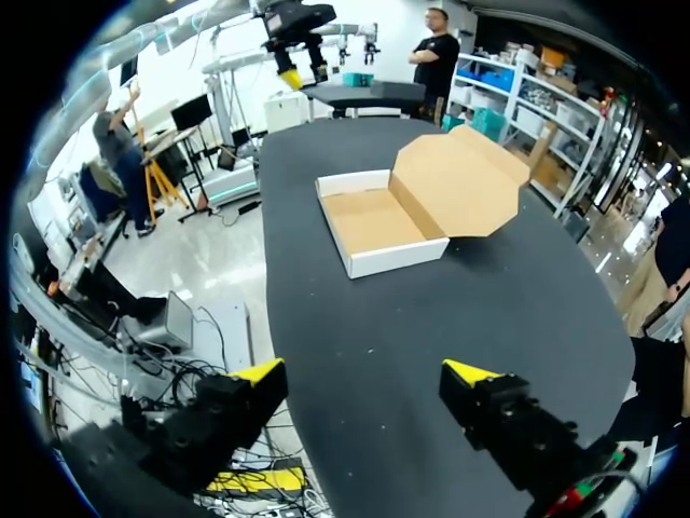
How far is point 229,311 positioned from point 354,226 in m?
0.917

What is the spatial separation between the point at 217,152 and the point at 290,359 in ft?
11.303

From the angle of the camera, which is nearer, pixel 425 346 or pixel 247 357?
pixel 425 346

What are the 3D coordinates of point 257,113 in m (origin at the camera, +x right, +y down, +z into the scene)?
(-1.373, -2.168, 2.198)

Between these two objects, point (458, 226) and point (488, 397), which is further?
point (458, 226)

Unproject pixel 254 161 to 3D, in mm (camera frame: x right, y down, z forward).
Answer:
(-827, -907, 1473)

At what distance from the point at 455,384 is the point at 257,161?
1.913m

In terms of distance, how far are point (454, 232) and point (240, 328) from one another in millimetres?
978

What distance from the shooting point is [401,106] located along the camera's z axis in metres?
1.207

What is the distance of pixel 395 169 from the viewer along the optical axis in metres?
0.395

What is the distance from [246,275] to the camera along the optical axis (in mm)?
1217

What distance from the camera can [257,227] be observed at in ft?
4.798

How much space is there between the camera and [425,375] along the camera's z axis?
225mm

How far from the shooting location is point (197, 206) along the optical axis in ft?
5.191

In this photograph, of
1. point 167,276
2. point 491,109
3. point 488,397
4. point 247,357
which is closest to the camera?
point 488,397

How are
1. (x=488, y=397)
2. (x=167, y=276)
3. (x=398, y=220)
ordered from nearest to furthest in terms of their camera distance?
1. (x=488, y=397)
2. (x=398, y=220)
3. (x=167, y=276)

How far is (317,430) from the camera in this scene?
0.188 meters

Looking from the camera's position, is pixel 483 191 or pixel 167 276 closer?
pixel 483 191

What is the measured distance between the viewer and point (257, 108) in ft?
6.989

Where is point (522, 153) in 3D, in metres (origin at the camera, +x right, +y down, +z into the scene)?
(1.967, -1.492, 1.912)

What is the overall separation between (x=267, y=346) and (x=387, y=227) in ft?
2.863

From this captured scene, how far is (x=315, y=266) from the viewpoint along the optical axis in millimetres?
309

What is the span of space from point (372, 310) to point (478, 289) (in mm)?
157
